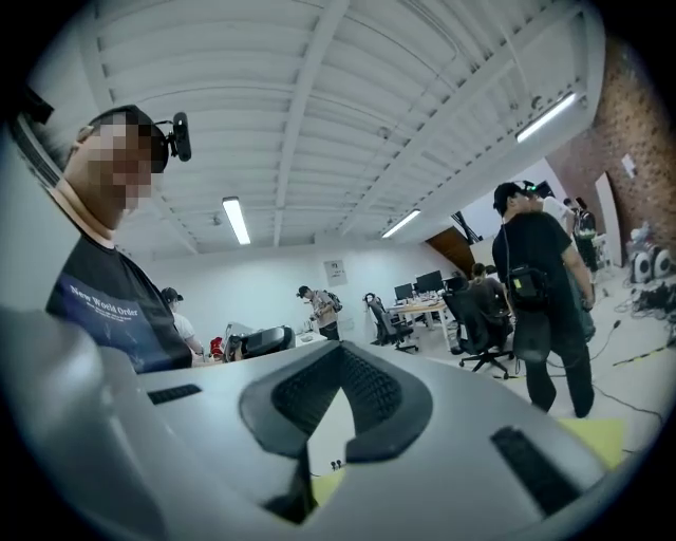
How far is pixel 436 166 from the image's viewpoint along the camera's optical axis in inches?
83.66

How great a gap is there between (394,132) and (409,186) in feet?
4.36

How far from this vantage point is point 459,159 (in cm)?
194.2

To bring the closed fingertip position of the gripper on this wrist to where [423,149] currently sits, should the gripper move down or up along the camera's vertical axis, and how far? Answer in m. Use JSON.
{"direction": "up", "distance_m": 1.539}

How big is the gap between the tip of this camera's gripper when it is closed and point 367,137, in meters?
2.13

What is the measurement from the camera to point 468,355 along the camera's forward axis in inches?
65.09

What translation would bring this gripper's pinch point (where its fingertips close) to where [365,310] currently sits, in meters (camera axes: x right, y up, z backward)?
(0.625, -0.885, -3.542)

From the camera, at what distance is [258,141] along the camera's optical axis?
1244 millimetres

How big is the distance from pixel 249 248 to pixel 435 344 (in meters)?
4.10

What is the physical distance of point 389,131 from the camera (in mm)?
1446

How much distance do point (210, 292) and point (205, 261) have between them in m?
0.66

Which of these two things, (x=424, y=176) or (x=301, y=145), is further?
(x=424, y=176)

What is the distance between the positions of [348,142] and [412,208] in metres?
2.53

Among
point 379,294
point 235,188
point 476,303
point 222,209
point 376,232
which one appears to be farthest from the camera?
point 376,232

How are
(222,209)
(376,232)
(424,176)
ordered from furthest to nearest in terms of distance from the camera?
1. (376,232)
2. (424,176)
3. (222,209)

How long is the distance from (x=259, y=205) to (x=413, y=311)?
9.910ft

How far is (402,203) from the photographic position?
3.17 m

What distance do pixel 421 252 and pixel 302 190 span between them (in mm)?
4390

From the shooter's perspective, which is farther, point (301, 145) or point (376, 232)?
point (376, 232)

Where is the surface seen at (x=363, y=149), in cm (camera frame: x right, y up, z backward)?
(29.8, 148.2, -167.6)

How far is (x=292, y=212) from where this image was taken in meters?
2.68

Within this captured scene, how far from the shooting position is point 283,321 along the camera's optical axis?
9.821ft

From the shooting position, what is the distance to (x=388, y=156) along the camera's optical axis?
184.4cm

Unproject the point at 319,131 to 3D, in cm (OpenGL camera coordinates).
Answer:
(-20.7, 142.9, -133.3)

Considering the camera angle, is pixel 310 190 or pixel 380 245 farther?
pixel 380 245

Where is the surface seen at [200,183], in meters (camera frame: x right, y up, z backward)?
(-1.693, 1.056, -1.425)

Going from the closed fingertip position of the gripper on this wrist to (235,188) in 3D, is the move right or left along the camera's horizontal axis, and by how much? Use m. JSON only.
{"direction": "left", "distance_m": 1.365}
